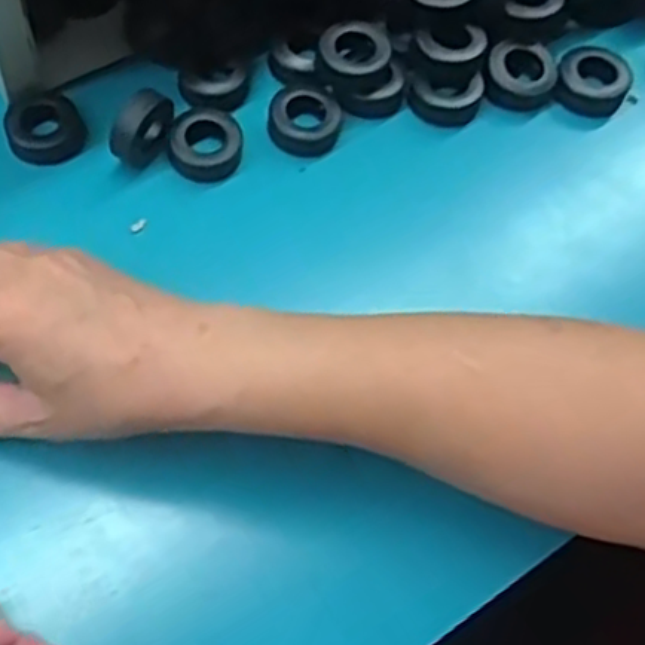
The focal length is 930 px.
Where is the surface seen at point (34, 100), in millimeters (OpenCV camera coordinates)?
(-151, -117, 470)

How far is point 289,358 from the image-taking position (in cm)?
35.3

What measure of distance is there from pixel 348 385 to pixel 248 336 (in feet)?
0.144

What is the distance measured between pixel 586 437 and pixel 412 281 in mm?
173

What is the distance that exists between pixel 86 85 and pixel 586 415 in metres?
0.320

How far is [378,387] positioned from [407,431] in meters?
0.019

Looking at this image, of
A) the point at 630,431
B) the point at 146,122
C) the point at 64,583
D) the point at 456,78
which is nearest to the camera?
the point at 630,431

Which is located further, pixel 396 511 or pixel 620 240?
pixel 620 240

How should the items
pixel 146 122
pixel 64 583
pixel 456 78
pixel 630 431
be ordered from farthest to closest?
1. pixel 456 78
2. pixel 146 122
3. pixel 64 583
4. pixel 630 431

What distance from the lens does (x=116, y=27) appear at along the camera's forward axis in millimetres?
498

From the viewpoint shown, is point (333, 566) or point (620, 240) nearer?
point (333, 566)

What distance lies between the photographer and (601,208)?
50.4 centimetres

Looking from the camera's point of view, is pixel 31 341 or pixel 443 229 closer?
pixel 31 341

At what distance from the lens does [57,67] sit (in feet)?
1.621

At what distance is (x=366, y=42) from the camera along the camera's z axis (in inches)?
19.81

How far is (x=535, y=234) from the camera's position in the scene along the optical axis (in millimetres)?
491

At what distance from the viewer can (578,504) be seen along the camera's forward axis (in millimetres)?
346

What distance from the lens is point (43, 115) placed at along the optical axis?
480 mm

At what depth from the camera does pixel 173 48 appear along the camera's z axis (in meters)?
0.499

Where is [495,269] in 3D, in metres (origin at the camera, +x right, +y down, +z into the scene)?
(0.086, -0.027, 0.482)

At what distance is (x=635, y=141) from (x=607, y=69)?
1.73 inches

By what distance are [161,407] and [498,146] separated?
10.43 inches

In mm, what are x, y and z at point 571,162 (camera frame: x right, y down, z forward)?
(131, -86, 514)
